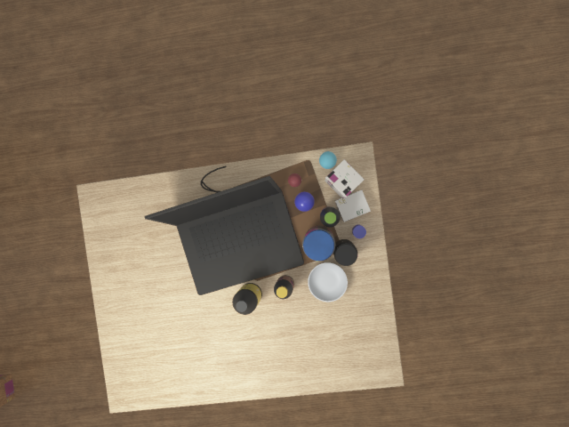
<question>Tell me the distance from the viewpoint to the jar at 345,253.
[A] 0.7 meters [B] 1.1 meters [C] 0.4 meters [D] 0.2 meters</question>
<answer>[B] 1.1 meters</answer>
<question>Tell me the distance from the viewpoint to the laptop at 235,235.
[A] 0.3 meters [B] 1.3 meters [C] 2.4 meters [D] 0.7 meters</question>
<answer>[B] 1.3 meters</answer>
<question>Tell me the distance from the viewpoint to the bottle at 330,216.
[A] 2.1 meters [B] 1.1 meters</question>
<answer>[B] 1.1 meters</answer>
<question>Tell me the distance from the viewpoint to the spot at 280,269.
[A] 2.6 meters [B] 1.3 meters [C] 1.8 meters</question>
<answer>[B] 1.3 meters</answer>
